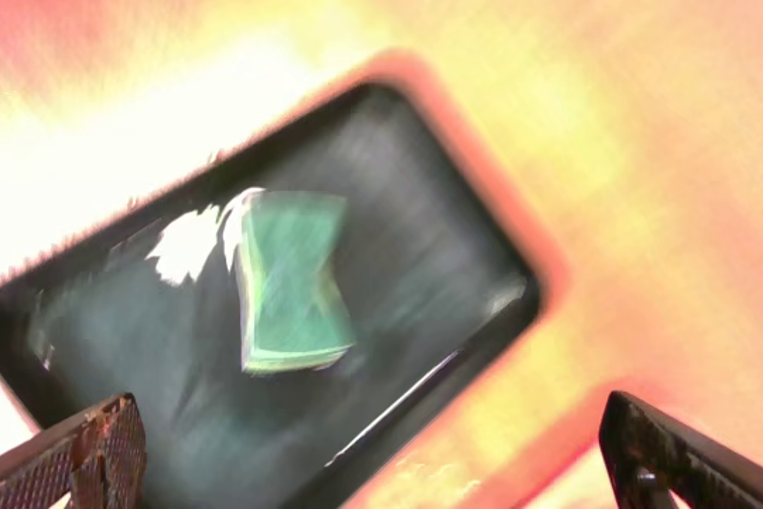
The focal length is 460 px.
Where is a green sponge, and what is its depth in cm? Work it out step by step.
Pixel: (296, 330)
Edges: (292, 193), (297, 368)
Apparent size = sqrt((297 - 292)^2 + (368 - 193)^2) = 175 px
Actual size: about 10.8 cm
Distance = focal length * actual size / apparent size = 460 * 10.8 / 175 = 28.4 cm
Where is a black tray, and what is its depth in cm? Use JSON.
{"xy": [88, 332], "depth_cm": 24.6}
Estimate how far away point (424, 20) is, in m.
0.35
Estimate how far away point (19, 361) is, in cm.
23.0
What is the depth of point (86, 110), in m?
0.27
